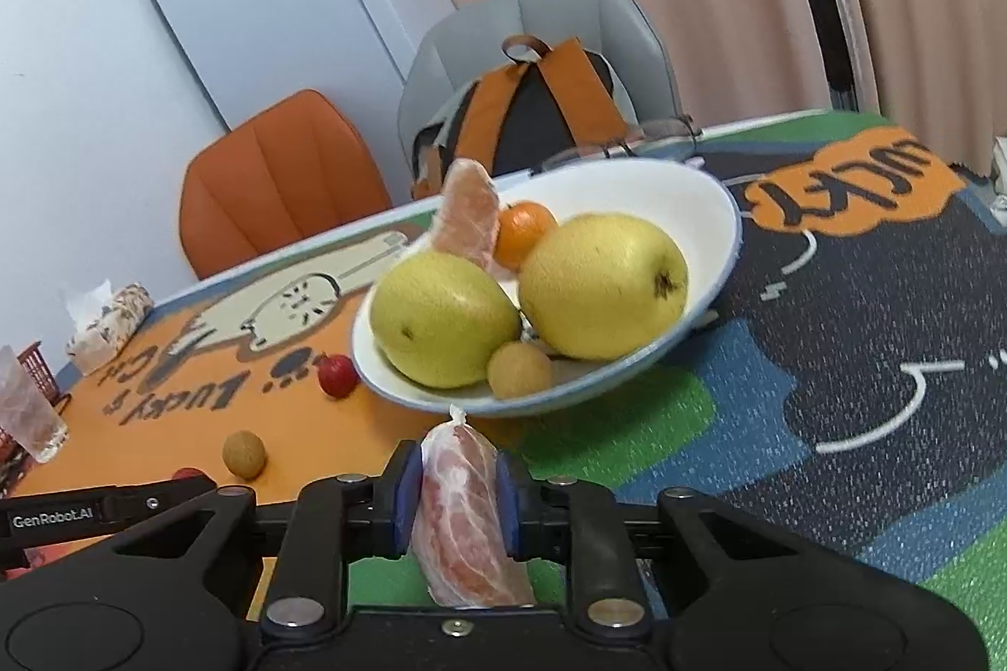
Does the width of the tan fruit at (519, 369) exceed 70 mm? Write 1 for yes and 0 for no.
0
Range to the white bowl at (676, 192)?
27.3 cm
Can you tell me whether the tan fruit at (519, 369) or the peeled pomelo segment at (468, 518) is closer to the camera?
the peeled pomelo segment
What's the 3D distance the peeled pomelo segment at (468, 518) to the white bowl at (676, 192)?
22.7 cm
